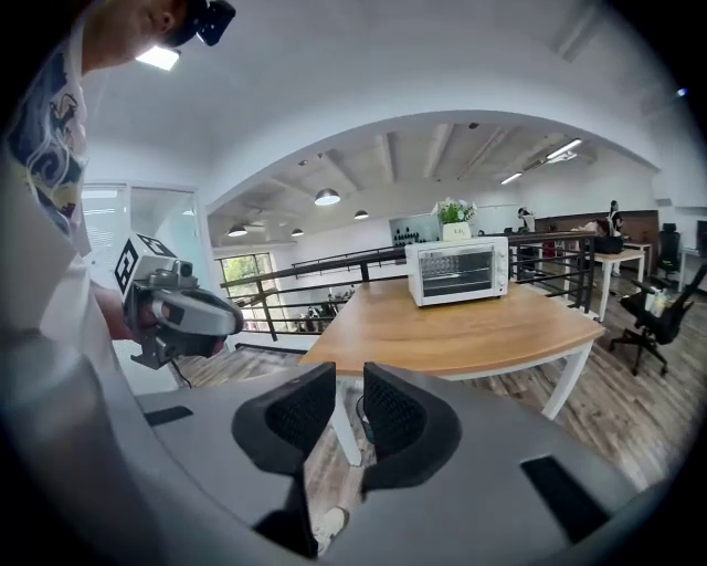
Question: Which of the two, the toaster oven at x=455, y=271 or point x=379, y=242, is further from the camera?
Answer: point x=379, y=242

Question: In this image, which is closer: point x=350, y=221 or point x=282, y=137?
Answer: point x=282, y=137

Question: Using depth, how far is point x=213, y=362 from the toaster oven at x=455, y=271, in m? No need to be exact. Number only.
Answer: 3.2

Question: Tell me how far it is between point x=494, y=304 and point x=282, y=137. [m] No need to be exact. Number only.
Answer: 2.5

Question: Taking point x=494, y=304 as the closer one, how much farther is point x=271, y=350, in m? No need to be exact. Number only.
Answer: 1.7

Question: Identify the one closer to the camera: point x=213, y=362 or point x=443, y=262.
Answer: point x=443, y=262

